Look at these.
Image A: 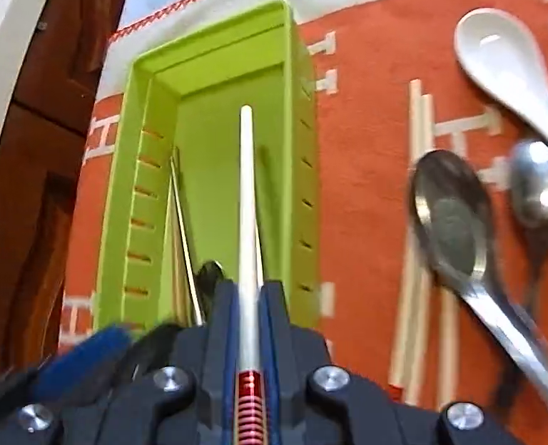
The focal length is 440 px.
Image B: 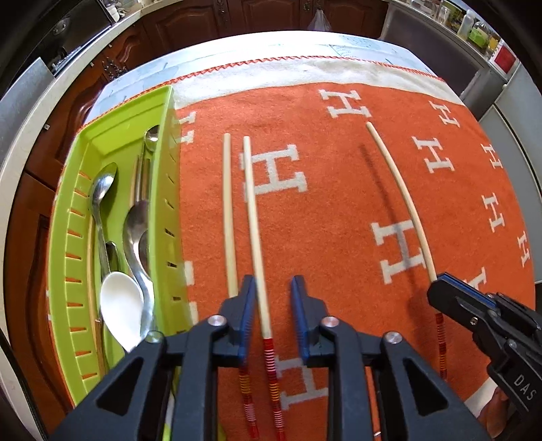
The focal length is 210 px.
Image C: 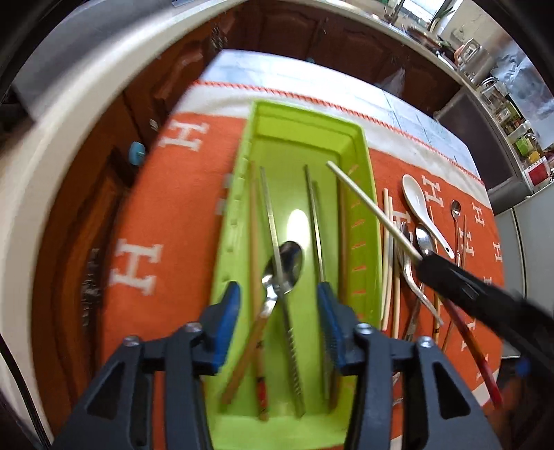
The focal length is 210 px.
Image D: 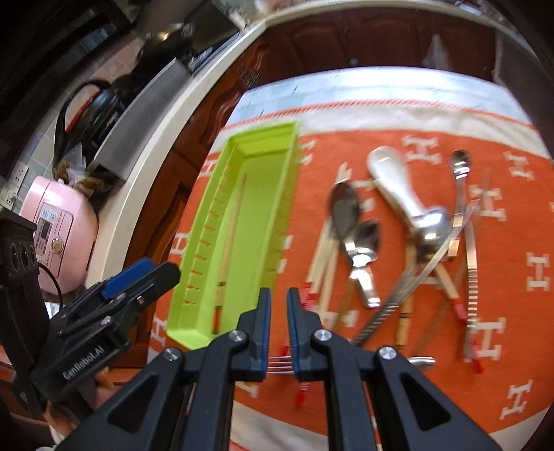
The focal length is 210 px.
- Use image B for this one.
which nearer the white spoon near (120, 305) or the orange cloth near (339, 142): The white spoon.
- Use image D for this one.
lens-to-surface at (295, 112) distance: 32.7cm.
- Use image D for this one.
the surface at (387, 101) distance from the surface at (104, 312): 41.4cm.
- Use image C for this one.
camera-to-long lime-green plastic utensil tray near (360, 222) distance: 17.5cm.
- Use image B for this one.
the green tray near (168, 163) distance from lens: 12.7cm.
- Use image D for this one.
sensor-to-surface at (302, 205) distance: 25.4cm.
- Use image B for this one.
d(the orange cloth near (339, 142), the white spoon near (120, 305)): 20.8cm.
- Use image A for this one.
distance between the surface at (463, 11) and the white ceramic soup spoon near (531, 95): 6.9cm.
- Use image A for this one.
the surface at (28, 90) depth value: 36.6cm.
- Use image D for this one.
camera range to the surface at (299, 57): 74.7cm.
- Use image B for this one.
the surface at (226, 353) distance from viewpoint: 6.6cm.
